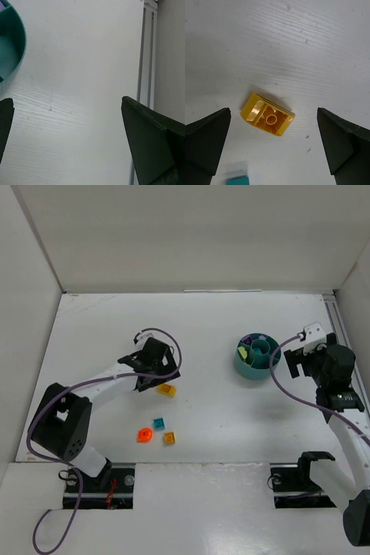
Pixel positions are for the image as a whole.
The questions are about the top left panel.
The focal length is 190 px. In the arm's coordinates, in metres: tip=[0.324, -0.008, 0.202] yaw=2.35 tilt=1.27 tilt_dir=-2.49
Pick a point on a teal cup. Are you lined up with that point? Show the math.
Teal cup: pixel (11, 63)
Spot straight below the gripper: (30, 126)
Offset right in the picture ≈ -0.042 m
Offset up in the picture ≈ 0.093 m
Picture right, in the arm's axes = (cos(yaw), sin(yaw)) = (cos(2.35), sin(2.35)) = (-0.703, 0.711)
Picture up, in the arm's axes = (-sin(yaw), cos(yaw)) = (-0.711, -0.703)
Move = offset right × picture right + offset up × picture up = -0.042 × (-0.703, 0.711) + 0.093 × (-0.711, -0.703) = (-0.037, -0.095) m
Target = tip + move = (0.324, -0.008) + (-0.037, -0.095) = (0.287, -0.103) m
Distance to move = √((-0.037)² + (-0.095)²) = 0.102 m
Lined up (within 0.02 m)? 0.102 ≥ 0.02, so no
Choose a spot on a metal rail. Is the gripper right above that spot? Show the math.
Metal rail: pixel (147, 56)
Spot straight below the gripper: (30, 126)
Offset right in the picture ≈ 0.277 m
Offset up in the picture ≈ 0.180 m
Picture right, in the arm's axes = (cos(yaw), sin(yaw)) = (cos(2.35), sin(2.35)) = (-0.703, 0.711)
Picture up, in the arm's axes = (-sin(yaw), cos(yaw)) = (-0.711, -0.703)
Move = offset right × picture right + offset up × picture up = 0.277 × (-0.703, 0.711) + 0.180 × (-0.711, -0.703) = (-0.323, 0.070) m
Target = tip + move = (0.324, -0.008) + (-0.323, 0.070) = (0.001, 0.062) m
Distance to move = √((-0.323)² + 0.070²) = 0.330 m
Lined up (within 0.02 m)? 0.330 ≥ 0.02, so no
